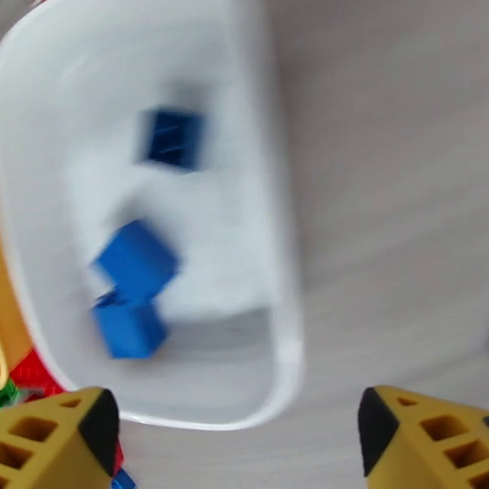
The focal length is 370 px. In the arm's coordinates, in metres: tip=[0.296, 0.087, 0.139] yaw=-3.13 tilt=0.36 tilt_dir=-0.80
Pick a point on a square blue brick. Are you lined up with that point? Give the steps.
Square blue brick: at (133, 330)
Where the gripper would land: (304, 267)
Error right in the picture ≈ -0.097 m
Error up in the picture ≈ -0.038 m
Picture right, in the arm's axes = (cos(yaw), sin(yaw)) = (cos(-3.13), sin(-3.13)) = (-1.000, -0.012)
Picture up, in the arm's axes = (-sin(yaw), cos(yaw)) = (0.012, -1.000)
Move = error right · picture right + error up · picture up = -0.097 · (-1.000, -0.012) + (-0.038) · (0.012, -1.000) = (0.097, 0.039) m
Target = tip + move = (0.296, 0.087) + (0.097, 0.039) = (0.393, 0.126) m
Distance to move = √(0.097² + 0.039²) = 0.105 m
Lined up (within 0.02 m)? 0.105 ≥ 0.02, so no
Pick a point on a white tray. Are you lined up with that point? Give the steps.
White tray: at (146, 35)
Where the gripper would land: (304, 267)
Error right in the picture ≈ -0.091 m
Error up in the picture ≈ 0.141 m
Picture right, in the arm's axes = (cos(yaw), sin(yaw)) = (cos(-3.13), sin(-3.13)) = (-1.000, -0.012)
Picture up, in the arm's axes = (-sin(yaw), cos(yaw)) = (0.012, -1.000)
Move = error right · picture right + error up · picture up = -0.091 · (-1.000, -0.012) + 0.141 · (0.012, -1.000) = (0.093, -0.140) m
Target = tip + move = (0.296, 0.087) + (0.093, -0.140) = (0.389, -0.053) m
Distance to move = √(0.093² + (-0.140)²) = 0.168 m
Lined up (within 0.02 m)? 0.168 ≥ 0.02, so no
